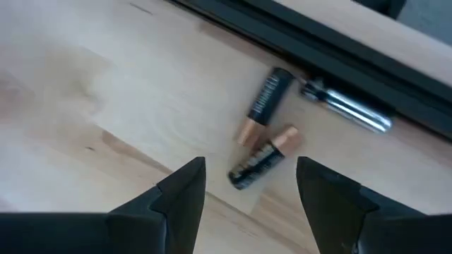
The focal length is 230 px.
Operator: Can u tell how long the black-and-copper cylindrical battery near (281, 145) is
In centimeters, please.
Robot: Probably 4.9 centimeters.
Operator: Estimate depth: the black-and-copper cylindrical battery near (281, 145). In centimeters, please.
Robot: The camera is 13.0 centimeters from the black-and-copper cylindrical battery near (281, 145).
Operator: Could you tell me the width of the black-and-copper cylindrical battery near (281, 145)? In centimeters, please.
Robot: Probably around 1.2 centimeters.
